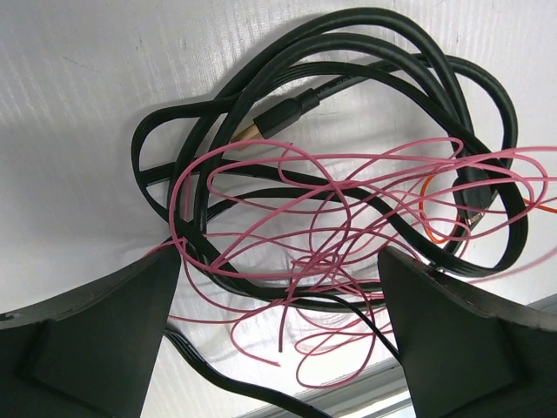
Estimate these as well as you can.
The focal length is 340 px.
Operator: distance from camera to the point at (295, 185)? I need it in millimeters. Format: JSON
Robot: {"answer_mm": 152}
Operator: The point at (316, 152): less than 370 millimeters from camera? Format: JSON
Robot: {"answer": true}
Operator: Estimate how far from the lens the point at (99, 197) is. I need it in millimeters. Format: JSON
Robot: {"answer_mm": 139}
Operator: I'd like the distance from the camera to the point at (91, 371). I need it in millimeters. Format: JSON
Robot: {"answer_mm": 82}
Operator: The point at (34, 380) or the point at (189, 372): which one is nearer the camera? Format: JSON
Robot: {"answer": "point at (34, 380)"}
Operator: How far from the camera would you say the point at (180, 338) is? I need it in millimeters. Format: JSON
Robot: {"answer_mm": 174}
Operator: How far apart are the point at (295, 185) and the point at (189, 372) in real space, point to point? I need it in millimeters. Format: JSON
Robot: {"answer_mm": 121}
